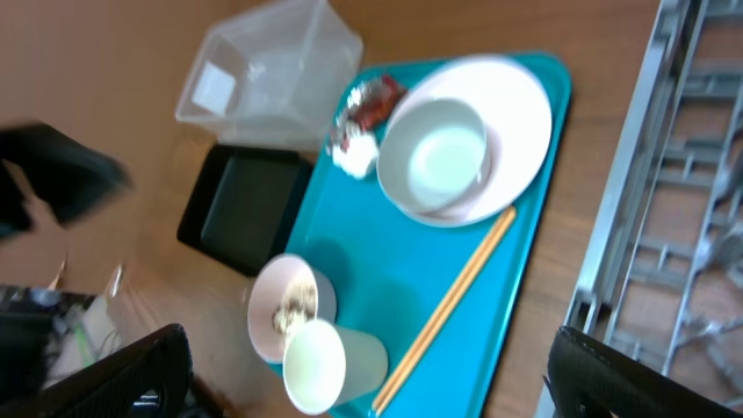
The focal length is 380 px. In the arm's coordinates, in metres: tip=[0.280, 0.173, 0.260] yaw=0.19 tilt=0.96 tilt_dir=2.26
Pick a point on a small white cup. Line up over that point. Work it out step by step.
Small white cup: at (333, 355)
Where the gripper would land: (559, 353)
Offset right in the picture ≈ -0.171 m
Offset up in the picture ≈ -0.002 m
Picture right, in the arm's axes = (cos(yaw), sin(yaw)) = (cos(0.19), sin(0.19)) = (0.982, 0.189)
Picture up, in the arm's axes = (-sin(yaw), cos(yaw)) = (-0.189, 0.982)
Move = offset right * picture right + offset up * picture up = -0.171 * (0.982, 0.189) + (-0.002) * (-0.189, 0.982) = (-0.168, -0.034) m
Target = tip + move = (0.280, 0.173) + (-0.168, -0.034) = (0.112, 0.139) m
Distance to move = sqrt((-0.168)^2 + (-0.034)^2) = 0.171 m
Lined up to begin with (within 0.02 m)? 0.171 >= 0.02, so no
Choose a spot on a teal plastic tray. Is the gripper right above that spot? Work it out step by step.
Teal plastic tray: at (390, 260)
Where the gripper would land: (559, 353)
Offset right in the picture ≈ -0.158 m
Offset up in the picture ≈ 0.099 m
Picture right, in the arm's axes = (cos(yaw), sin(yaw)) = (cos(0.19), sin(0.19)) = (0.982, 0.189)
Picture up, in the arm's axes = (-sin(yaw), cos(yaw)) = (-0.189, 0.982)
Move = offset right * picture right + offset up * picture up = -0.158 * (0.982, 0.189) + 0.099 * (-0.189, 0.982) = (-0.174, 0.067) m
Target = tip + move = (0.280, 0.173) + (-0.174, 0.067) = (0.106, 0.240) m
Distance to move = sqrt((-0.174)^2 + 0.067^2) = 0.186 m
Lined up (within 0.02 m)? 0.186 >= 0.02, so no
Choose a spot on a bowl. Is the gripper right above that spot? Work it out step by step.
Bowl: at (434, 158)
Where the gripper would land: (559, 353)
Offset right in the picture ≈ -0.093 m
Offset up in the picture ≈ 0.203 m
Picture right, in the arm's axes = (cos(yaw), sin(yaw)) = (cos(0.19), sin(0.19)) = (0.982, 0.189)
Picture up, in the arm's axes = (-sin(yaw), cos(yaw)) = (-0.189, 0.982)
Move = offset right * picture right + offset up * picture up = -0.093 * (0.982, 0.189) + 0.203 * (-0.189, 0.982) = (-0.130, 0.182) m
Target = tip + move = (0.280, 0.173) + (-0.130, 0.182) = (0.150, 0.355) m
Distance to move = sqrt((-0.130)^2 + 0.182^2) = 0.224 m
Lined up (within 0.02 m)? 0.224 >= 0.02, so no
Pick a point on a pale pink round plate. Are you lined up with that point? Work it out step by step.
Pale pink round plate: at (485, 80)
Where the gripper would land: (559, 353)
Offset right in the picture ≈ -0.024 m
Offset up in the picture ≈ 0.270 m
Picture right, in the arm's axes = (cos(yaw), sin(yaw)) = (cos(0.19), sin(0.19)) = (0.982, 0.189)
Picture up, in the arm's axes = (-sin(yaw), cos(yaw)) = (-0.189, 0.982)
Move = offset right * picture right + offset up * picture up = -0.024 * (0.982, 0.189) + 0.270 * (-0.189, 0.982) = (-0.075, 0.261) m
Target = tip + move = (0.280, 0.173) + (-0.075, 0.261) = (0.205, 0.434) m
Distance to move = sqrt((-0.075)^2 + 0.261^2) = 0.272 m
Lined up (within 0.02 m)? 0.272 >= 0.02, so no
